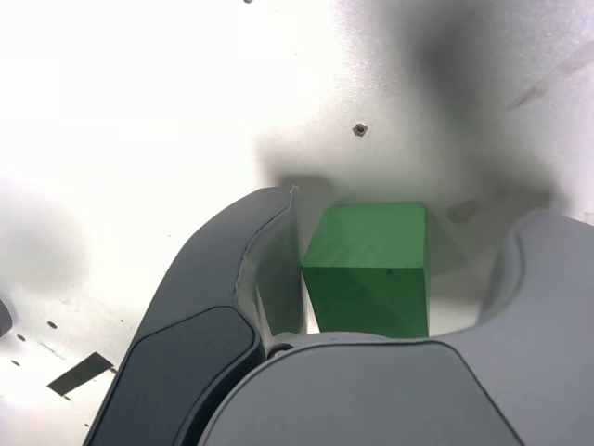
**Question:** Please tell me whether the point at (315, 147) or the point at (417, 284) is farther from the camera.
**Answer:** The point at (315, 147).

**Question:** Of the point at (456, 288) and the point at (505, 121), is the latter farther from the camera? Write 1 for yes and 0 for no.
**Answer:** 0

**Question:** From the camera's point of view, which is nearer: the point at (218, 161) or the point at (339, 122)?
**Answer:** The point at (339, 122).

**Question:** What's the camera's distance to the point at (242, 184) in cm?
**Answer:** 16.1 cm.

